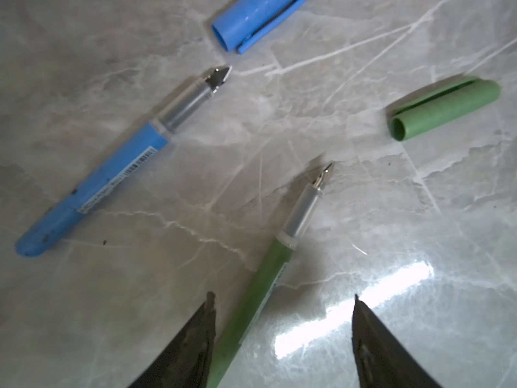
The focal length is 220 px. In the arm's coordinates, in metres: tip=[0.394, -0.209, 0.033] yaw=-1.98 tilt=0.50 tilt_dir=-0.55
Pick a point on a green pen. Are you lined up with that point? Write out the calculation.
Green pen: pixel (277, 255)
Where the gripper would land: (280, 294)
Error right in the image ≈ -0.002 m
Error up in the image ≈ 0.021 m
Image right, in the arm's axes = (cos(yaw), sin(yaw)) = (cos(-1.98), sin(-1.98)) = (-0.398, -0.917)
Image up, in the arm's axes = (-sin(yaw), cos(yaw)) = (0.917, -0.398)
Move = error right × image right + error up × image up = -0.002 × (-0.398, -0.917) + 0.021 × (0.917, -0.398) = (0.020, -0.007) m
Goal = tip + move = (0.394, -0.209) + (0.020, -0.007) = (0.414, -0.216) m
Length of the move = √(0.020² + (-0.007)²) = 0.021 m
Lined up (within 0.02 m)? 0.021 ≥ 0.02, so no
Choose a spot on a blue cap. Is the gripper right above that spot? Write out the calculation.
Blue cap: pixel (253, 20)
Where the gripper would land: (280, 294)
Error right in the image ≈ -0.014 m
Error up in the image ≈ 0.126 m
Image right, in the arm's axes = (cos(yaw), sin(yaw)) = (cos(-1.98), sin(-1.98)) = (-0.398, -0.917)
Image up, in the arm's axes = (-sin(yaw), cos(yaw)) = (0.917, -0.398)
Move = error right × image right + error up × image up = -0.014 × (-0.398, -0.917) + 0.126 × (0.917, -0.398) = (0.121, -0.037) m
Goal = tip + move = (0.394, -0.209) + (0.121, -0.037) = (0.515, -0.246) m
Length of the move = √(0.121² + (-0.037)²) = 0.127 m
Lined up (within 0.02 m)? 0.127 ≥ 0.02, so no
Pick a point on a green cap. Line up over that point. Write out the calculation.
Green cap: pixel (445, 111)
Where the gripper would land: (280, 294)
Error right in the image ≈ 0.084 m
Error up in the image ≈ 0.089 m
Image right, in the arm's axes = (cos(yaw), sin(yaw)) = (cos(-1.98), sin(-1.98)) = (-0.398, -0.917)
Image up, in the arm's axes = (-sin(yaw), cos(yaw)) = (0.917, -0.398)
Move = error right × image right + error up × image up = 0.084 × (-0.398, -0.917) + 0.089 × (0.917, -0.398) = (0.048, -0.112) m
Goal = tip + move = (0.394, -0.209) + (0.048, -0.112) = (0.442, -0.321) m
Length of the move = √(0.048² + (-0.112)²) = 0.122 m
Lined up before the move (within 0.02 m)? 0.122 ≥ 0.02, so no
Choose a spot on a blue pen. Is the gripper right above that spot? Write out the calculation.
Blue pen: pixel (91, 188)
Where the gripper would land: (280, 294)
Error right in the image ≈ -0.086 m
Error up in the image ≈ 0.052 m
Image right, in the arm's axes = (cos(yaw), sin(yaw)) = (cos(-1.98), sin(-1.98)) = (-0.398, -0.917)
Image up, in the arm's axes = (-sin(yaw), cos(yaw)) = (0.917, -0.398)
Move = error right × image right + error up × image up = -0.086 × (-0.398, -0.917) + 0.052 × (0.917, -0.398) = (0.082, 0.058) m
Goal = tip + move = (0.394, -0.209) + (0.082, 0.058) = (0.476, -0.151) m
Length of the move = √(0.082² + 0.058²) = 0.100 m
Lined up (within 0.02 m)? 0.100 ≥ 0.02, so no
